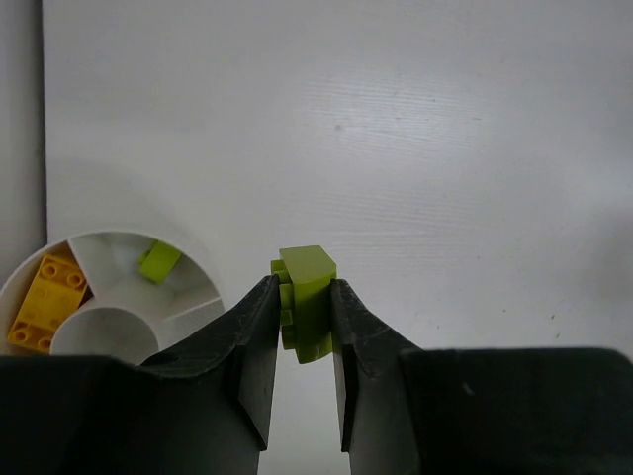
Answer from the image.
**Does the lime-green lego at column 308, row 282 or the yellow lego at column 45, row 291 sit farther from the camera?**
The yellow lego, I'd say.

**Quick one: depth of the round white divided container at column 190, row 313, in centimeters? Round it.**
It's about 27 cm away.

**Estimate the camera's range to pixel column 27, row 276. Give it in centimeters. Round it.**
I'd say 25 cm.

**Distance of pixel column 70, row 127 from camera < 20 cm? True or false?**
False

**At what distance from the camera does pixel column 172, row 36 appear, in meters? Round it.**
Maybe 0.32 m.

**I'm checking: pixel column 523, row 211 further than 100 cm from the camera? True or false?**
False

